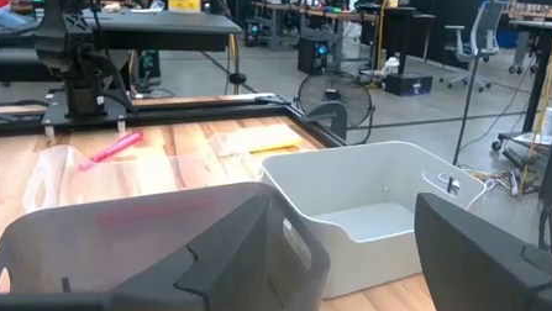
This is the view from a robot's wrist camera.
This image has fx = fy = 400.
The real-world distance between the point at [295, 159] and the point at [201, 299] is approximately 0.373 m.
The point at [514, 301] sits 0.062 m from the camera.
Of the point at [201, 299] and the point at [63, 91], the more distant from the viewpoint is the point at [63, 91].
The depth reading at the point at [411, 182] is 0.473 m.
